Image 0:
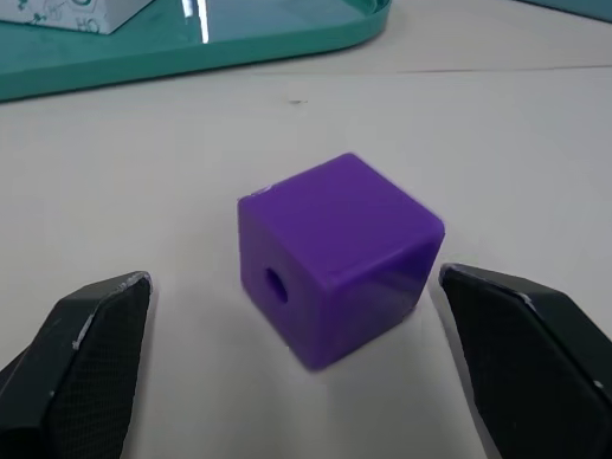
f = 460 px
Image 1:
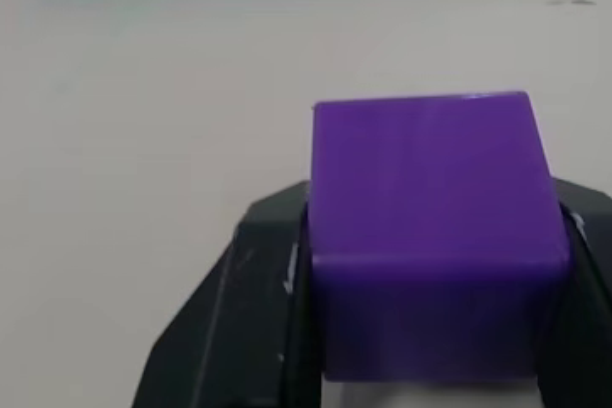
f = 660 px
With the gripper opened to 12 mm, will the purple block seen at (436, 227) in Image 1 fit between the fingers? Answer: no
